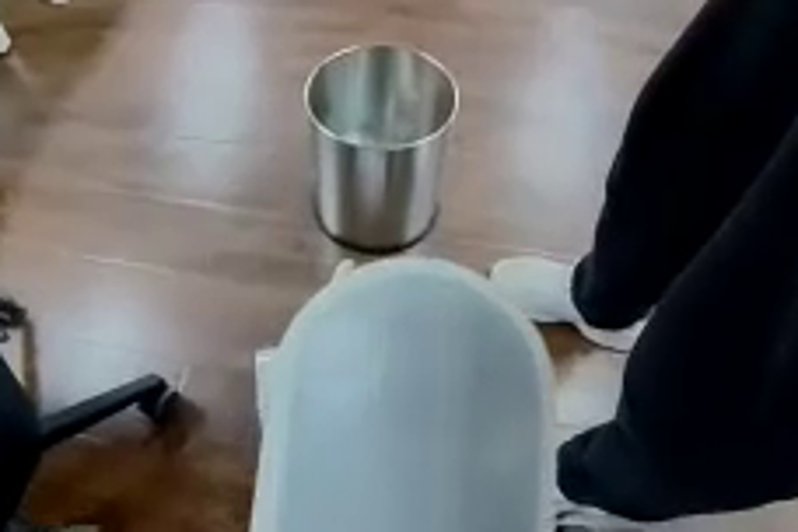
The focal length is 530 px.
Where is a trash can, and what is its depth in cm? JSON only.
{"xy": [383, 106], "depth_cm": 93.8}
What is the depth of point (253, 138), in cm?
112.6
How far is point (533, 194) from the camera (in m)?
1.027
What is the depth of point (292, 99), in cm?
117.5
